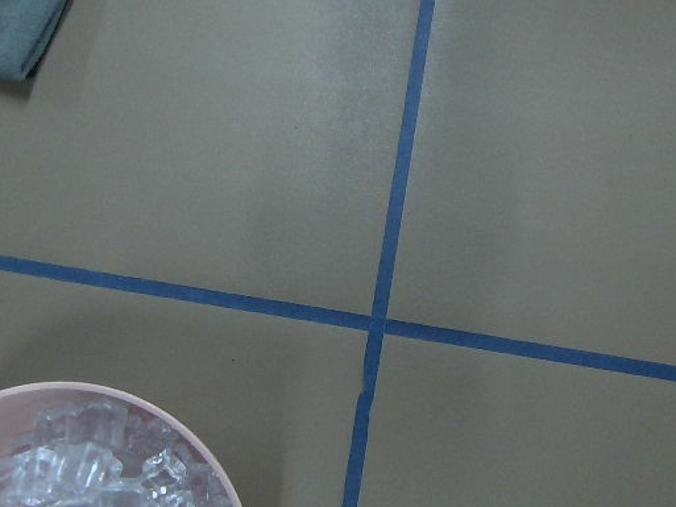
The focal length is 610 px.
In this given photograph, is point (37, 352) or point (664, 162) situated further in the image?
point (664, 162)

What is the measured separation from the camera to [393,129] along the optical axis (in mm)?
428

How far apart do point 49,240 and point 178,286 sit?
9.4 cm

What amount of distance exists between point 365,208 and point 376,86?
0.294 feet

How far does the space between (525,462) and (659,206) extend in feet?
0.65

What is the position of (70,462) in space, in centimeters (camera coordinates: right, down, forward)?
(-14.4, 11.3, 32.4)

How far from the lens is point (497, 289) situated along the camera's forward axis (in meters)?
0.41

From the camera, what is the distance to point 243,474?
15.13 inches

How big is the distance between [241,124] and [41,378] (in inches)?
8.49

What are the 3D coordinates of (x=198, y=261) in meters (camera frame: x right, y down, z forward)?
(-0.094, 0.005, 0.409)

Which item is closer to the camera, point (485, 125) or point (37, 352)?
point (37, 352)

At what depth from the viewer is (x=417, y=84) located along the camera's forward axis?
43.4cm

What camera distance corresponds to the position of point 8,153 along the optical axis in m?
0.42

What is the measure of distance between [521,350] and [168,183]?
263 mm

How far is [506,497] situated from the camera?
385mm

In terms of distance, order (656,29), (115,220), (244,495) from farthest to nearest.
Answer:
(656,29)
(115,220)
(244,495)

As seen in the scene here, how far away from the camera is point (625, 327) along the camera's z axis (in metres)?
0.41

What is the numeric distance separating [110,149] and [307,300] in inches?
6.83

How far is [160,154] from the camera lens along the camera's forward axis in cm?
42.1

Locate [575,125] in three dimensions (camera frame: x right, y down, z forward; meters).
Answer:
(0.166, -0.090, 0.431)

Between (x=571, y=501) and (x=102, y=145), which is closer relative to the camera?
(x=571, y=501)

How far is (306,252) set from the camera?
1.349 feet

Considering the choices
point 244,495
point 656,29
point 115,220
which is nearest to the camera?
point 244,495
